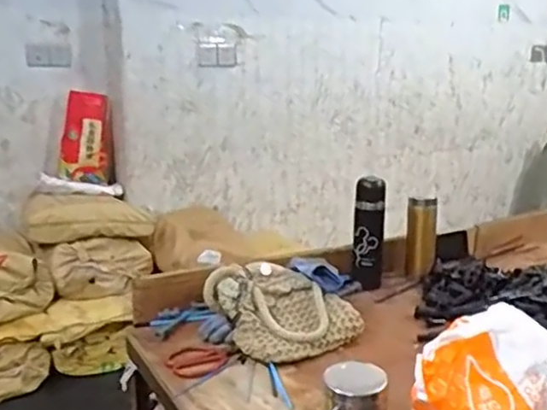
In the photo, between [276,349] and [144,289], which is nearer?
[276,349]

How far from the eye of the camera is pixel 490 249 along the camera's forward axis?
1514 millimetres

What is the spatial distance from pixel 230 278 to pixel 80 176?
166.6 cm

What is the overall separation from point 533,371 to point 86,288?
71.06 inches

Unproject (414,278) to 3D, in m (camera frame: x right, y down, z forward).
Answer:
(0.302, 0.158, 1.360)

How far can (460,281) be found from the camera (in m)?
1.27

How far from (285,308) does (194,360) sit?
18.8 cm

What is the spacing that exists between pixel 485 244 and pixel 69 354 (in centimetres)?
150.5

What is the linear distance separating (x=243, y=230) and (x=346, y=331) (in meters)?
1.78

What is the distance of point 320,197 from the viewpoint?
2984 millimetres

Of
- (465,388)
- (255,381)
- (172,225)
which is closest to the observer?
(465,388)

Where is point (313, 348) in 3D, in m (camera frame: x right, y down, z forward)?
(0.065, 0.232, 1.042)

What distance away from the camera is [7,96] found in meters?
2.59

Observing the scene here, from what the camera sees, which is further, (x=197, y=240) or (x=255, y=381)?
(x=197, y=240)

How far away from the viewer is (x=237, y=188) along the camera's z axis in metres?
2.76

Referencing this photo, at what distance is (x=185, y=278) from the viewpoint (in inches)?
49.02

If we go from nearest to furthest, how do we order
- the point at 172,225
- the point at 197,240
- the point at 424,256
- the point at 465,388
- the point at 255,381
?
the point at 465,388 < the point at 255,381 < the point at 424,256 < the point at 197,240 < the point at 172,225

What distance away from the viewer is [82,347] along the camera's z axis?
7.502 feet

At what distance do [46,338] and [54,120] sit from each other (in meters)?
0.96

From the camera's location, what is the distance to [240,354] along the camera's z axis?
1048mm

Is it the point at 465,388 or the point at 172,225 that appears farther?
the point at 172,225

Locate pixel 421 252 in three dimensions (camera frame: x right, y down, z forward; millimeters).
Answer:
(315, 101, 1354)

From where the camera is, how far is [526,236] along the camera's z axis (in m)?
1.54
